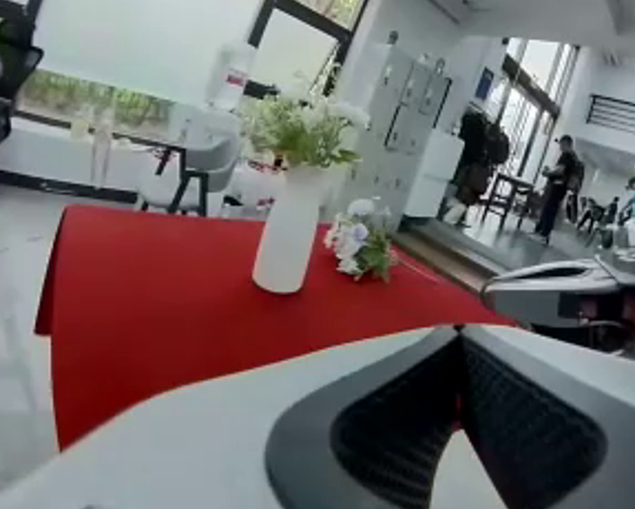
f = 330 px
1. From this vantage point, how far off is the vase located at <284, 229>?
0.614m
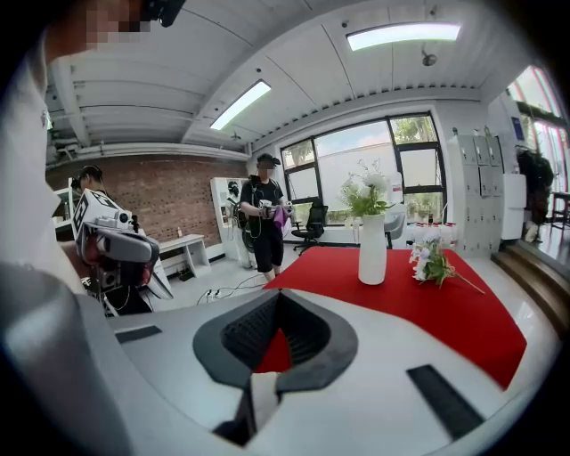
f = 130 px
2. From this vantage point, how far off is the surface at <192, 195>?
2.705m
